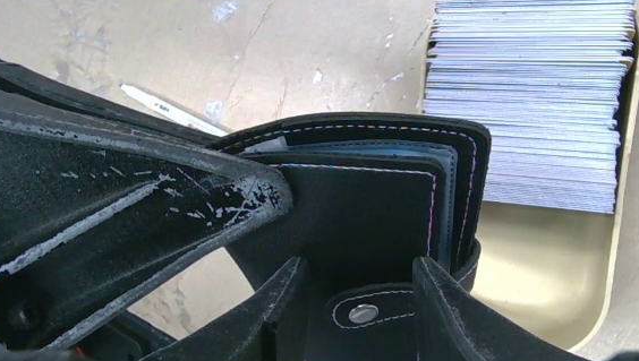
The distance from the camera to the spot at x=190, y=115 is 36.9 cm.
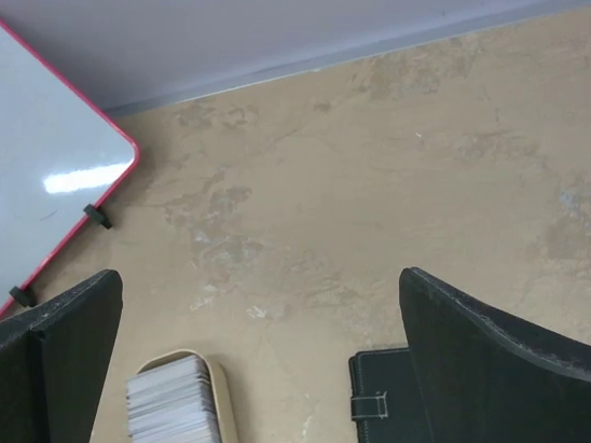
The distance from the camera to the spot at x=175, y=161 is 66.7 cm.
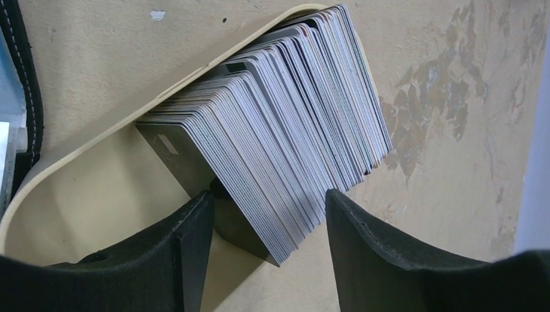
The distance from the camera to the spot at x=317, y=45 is 13.7 cm.
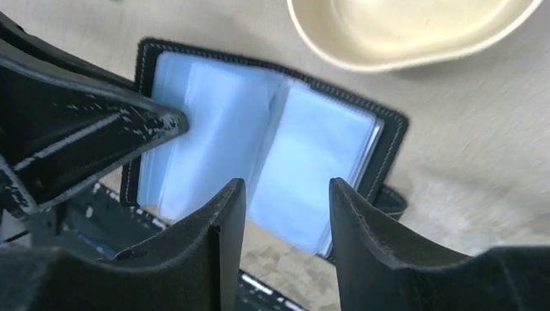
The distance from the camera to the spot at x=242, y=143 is 22.1 cm.
